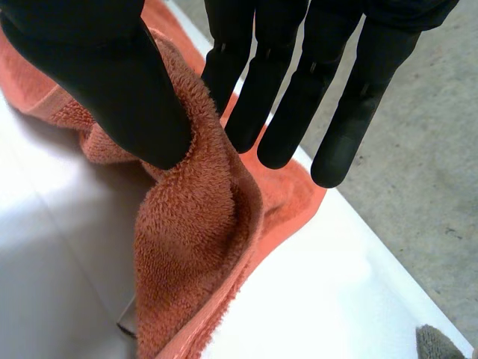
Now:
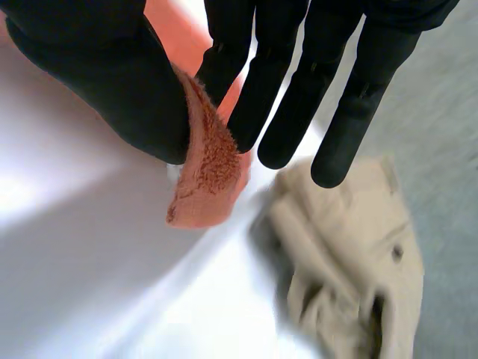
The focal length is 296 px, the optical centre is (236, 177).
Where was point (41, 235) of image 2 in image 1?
out of view
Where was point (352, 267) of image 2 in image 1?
out of view
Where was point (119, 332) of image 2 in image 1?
out of view
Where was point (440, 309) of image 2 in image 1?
out of view
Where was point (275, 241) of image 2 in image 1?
out of view
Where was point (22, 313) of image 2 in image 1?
out of view
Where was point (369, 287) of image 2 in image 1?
out of view
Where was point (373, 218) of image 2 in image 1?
out of view
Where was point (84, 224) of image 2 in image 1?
out of view
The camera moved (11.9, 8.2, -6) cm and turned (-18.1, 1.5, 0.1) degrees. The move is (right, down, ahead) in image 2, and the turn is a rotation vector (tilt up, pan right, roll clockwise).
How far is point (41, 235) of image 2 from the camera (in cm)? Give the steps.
Match in image 1: out of view, so can't triangulate
Depth ≈ 19.7 cm
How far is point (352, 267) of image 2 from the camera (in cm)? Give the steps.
Match in image 1: out of view, so can't triangulate
Depth ≈ 24.5 cm
